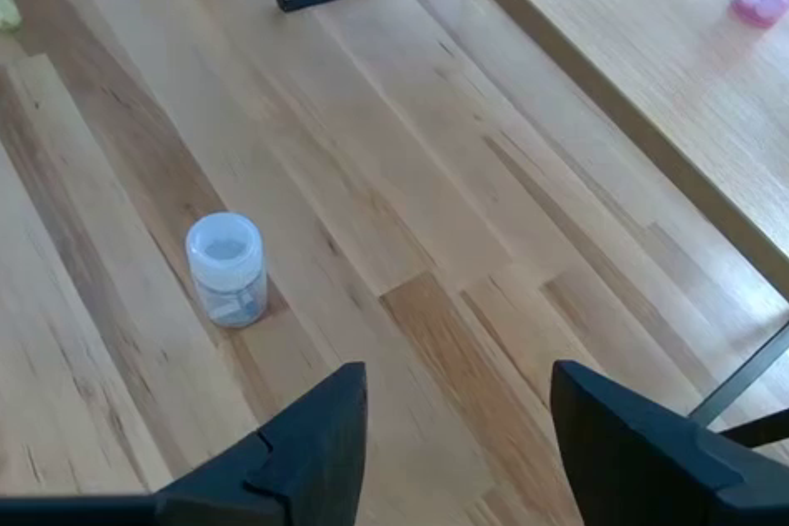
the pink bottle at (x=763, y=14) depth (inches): 9.6
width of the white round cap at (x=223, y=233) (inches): 1.2
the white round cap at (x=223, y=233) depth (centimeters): 23.9
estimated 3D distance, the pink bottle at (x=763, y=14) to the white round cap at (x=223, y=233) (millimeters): 263
